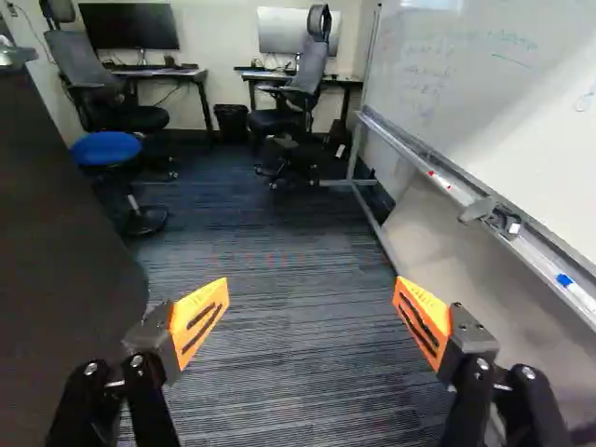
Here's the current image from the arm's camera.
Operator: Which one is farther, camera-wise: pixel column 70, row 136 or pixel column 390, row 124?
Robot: pixel column 70, row 136
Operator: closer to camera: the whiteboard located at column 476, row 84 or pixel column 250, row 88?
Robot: whiteboard located at column 476, row 84
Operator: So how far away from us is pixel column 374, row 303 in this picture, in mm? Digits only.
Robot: 1159
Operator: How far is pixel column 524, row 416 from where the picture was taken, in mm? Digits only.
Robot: 87
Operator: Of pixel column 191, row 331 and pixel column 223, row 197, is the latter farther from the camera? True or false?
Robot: True.
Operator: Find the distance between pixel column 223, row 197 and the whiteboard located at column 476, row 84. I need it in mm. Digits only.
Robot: 1684
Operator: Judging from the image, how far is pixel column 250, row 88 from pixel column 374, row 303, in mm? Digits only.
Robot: 2614
